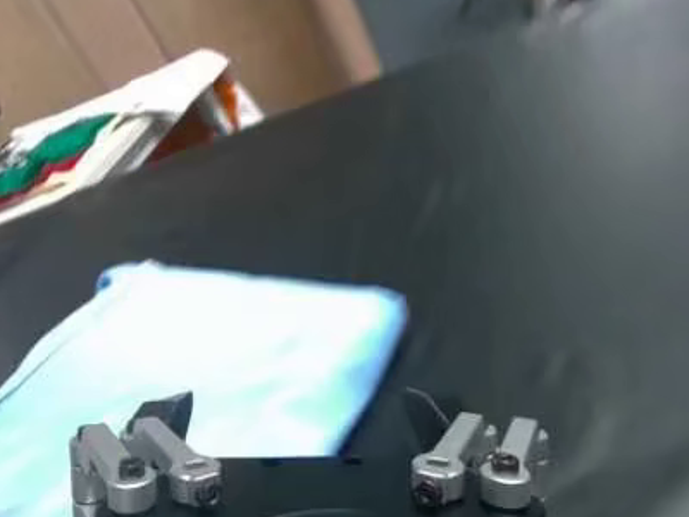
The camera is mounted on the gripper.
nearer of the point at [410, 154] and the point at [402, 498]: the point at [402, 498]
nearer of the point at [147, 169] and the point at [467, 317]: the point at [467, 317]
nearer of the point at [335, 142] and the point at [102, 469]: the point at [102, 469]
the point at [434, 516] depth from viewpoint: 15.1cm
Euclidean the point at [402, 498]–the point at [147, 169]: 63.6cm
